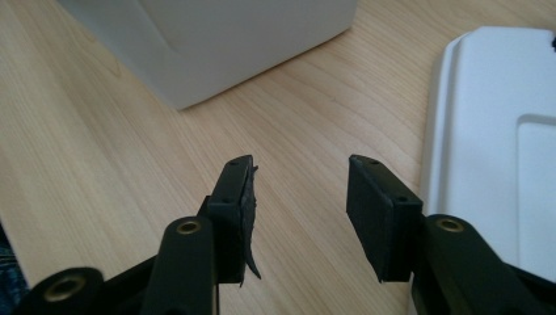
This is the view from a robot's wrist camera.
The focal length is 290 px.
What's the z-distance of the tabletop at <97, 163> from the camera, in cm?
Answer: The distance between the camera and the tabletop at <97, 163> comes out to 20.4 cm.
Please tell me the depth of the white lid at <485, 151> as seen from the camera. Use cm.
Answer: Relative to the camera, the white lid at <485, 151> sits at a depth of 15.3 cm.
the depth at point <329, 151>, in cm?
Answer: Point <329, 151> appears at a camera distance of 18.8 cm.
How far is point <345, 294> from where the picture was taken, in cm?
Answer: Point <345, 294> appears at a camera distance of 16.1 cm.
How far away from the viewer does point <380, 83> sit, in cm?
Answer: Point <380, 83> has a depth from the camera of 20.1 cm.
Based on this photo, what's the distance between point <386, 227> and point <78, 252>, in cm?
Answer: Measured point to point, point <386, 227> and point <78, 252> are 19.9 cm apart.
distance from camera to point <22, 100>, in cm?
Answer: Judging by eye, point <22, 100> is 23.2 cm from the camera.
